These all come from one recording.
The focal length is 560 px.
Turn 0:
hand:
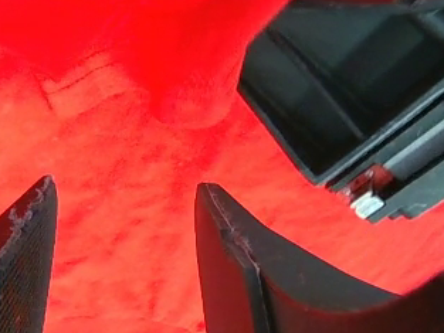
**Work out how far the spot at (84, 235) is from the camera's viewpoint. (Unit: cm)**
26.3 centimetres

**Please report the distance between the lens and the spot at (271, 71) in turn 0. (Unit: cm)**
19.5 centimetres

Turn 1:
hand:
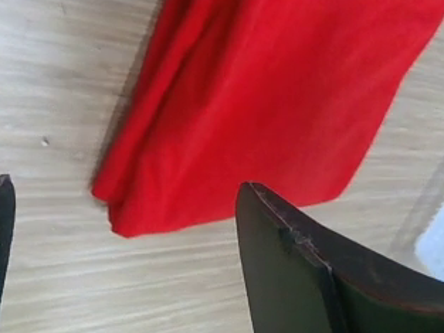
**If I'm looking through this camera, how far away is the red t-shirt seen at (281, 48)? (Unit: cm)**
30.3 centimetres

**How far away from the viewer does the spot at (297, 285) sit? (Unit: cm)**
10.2 centimetres

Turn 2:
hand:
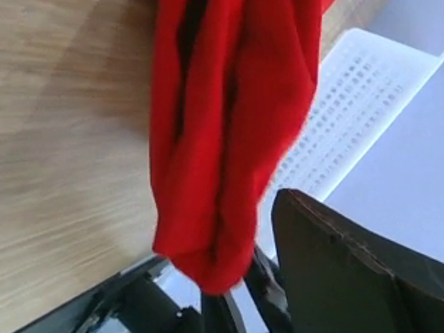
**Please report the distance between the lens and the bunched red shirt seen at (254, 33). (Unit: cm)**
20.6 centimetres

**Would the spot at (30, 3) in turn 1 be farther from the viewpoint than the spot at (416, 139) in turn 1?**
no

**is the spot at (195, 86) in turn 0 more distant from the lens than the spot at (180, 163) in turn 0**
no

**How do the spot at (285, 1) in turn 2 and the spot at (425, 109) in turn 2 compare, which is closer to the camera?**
the spot at (285, 1) in turn 2

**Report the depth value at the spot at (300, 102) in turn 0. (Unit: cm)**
19.5 centimetres

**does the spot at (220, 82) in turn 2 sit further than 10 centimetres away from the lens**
yes

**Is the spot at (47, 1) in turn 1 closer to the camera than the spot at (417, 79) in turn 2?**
yes

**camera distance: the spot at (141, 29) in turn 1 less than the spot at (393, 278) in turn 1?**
no

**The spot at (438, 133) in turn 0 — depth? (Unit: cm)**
17.0 centimetres

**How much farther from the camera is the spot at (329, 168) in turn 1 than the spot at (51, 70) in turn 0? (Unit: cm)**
23.1 centimetres

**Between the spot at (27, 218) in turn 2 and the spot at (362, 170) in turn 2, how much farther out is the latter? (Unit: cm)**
57.8 centimetres

